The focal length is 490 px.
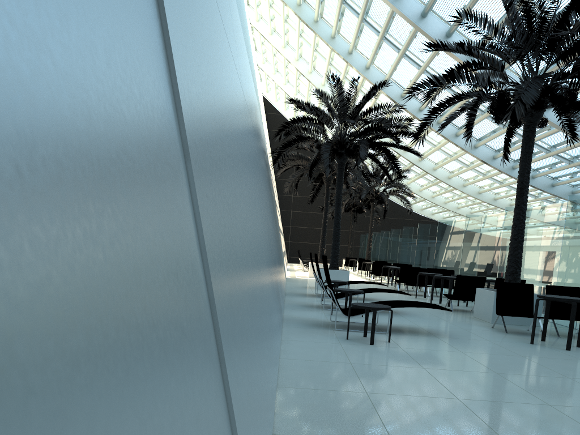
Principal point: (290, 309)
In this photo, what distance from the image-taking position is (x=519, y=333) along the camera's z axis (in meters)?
8.87

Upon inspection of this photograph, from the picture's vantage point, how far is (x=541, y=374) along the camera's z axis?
221 inches

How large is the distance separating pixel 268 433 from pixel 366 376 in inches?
85.7

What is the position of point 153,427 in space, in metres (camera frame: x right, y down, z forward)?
(-0.26, 0.23, 0.96)

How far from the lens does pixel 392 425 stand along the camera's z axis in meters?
3.61

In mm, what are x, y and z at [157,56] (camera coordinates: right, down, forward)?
(-405, -772, 1510)

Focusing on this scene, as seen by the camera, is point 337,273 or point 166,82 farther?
point 337,273

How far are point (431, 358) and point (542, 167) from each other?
18.6m

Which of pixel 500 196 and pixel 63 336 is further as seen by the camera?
pixel 500 196

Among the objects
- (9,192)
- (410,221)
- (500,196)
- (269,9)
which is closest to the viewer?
(9,192)

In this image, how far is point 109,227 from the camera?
2.88 feet

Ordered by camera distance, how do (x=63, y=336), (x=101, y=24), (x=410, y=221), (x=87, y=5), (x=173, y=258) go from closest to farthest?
1. (x=63, y=336)
2. (x=87, y=5)
3. (x=101, y=24)
4. (x=173, y=258)
5. (x=410, y=221)

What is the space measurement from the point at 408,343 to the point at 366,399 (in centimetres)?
302

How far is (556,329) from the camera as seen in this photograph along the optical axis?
8.84 meters

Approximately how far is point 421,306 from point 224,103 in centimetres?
517

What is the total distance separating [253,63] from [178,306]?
19.5 meters

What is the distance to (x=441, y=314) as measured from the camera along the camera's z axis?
36.4 feet

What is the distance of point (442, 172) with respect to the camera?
27.4m

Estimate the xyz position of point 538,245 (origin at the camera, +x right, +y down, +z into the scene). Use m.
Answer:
(5.91, -1.52, 11.74)

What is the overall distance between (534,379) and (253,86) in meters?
10.4

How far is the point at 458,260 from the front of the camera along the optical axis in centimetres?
1720

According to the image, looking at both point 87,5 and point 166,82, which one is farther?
point 166,82

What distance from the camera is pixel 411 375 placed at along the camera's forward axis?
5.17m
